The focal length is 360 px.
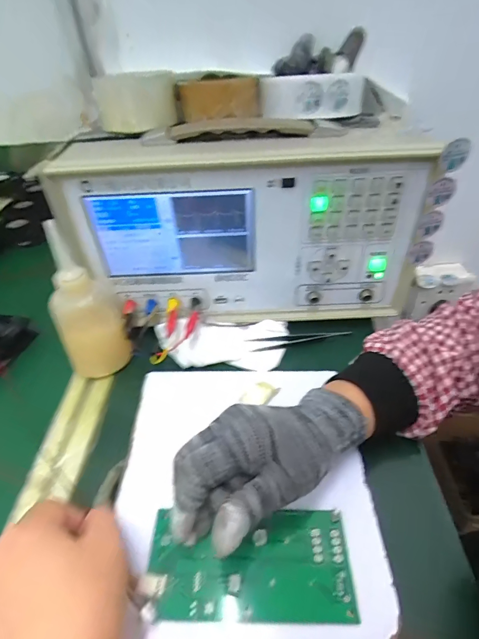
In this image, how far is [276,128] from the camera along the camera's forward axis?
345 millimetres

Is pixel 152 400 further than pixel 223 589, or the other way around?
pixel 152 400

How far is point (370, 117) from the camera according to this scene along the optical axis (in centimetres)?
37.5

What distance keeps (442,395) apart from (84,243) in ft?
1.174

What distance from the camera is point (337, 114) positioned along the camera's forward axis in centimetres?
36.3

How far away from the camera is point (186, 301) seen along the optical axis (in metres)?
0.414

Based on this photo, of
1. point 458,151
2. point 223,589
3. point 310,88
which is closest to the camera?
point 223,589

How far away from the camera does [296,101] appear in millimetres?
360

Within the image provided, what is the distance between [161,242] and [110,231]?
50 mm

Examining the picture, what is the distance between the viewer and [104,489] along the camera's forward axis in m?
0.283

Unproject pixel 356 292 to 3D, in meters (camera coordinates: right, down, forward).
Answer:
(0.132, -0.030, 0.408)

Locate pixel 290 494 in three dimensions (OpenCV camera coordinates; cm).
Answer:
(3.3, 11.2, 23.3)

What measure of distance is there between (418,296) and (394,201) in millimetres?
292

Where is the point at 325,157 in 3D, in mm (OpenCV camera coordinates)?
(73, -136, 305)

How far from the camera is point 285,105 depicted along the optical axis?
1.217 feet

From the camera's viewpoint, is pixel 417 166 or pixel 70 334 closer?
pixel 417 166

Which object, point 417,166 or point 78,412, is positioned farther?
point 78,412

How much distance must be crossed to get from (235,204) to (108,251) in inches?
5.51

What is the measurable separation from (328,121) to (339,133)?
0.086 feet

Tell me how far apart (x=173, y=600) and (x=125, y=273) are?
0.951 feet

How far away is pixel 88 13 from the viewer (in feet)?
1.252

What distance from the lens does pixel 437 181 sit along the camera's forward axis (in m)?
0.317

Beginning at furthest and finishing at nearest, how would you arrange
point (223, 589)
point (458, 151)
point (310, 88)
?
point (310, 88) > point (458, 151) > point (223, 589)
